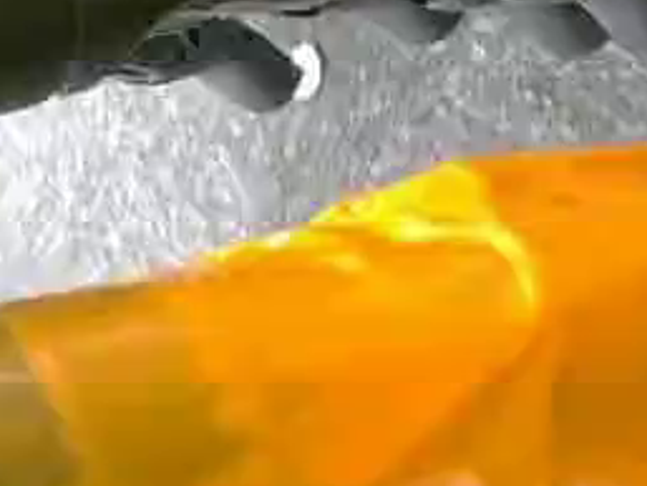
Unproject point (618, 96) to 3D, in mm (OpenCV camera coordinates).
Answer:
(202, -99, 725)

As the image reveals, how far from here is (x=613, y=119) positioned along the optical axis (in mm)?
730

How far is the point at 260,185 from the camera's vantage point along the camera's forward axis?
1.08 m

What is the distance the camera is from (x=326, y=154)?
99.3 centimetres

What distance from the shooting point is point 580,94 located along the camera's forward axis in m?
0.75

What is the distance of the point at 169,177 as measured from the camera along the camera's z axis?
1.23 m

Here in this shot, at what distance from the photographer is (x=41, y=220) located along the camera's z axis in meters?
1.52

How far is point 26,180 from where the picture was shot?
156.9 centimetres

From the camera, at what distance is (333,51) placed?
3.229ft

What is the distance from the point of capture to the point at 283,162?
3.431 feet
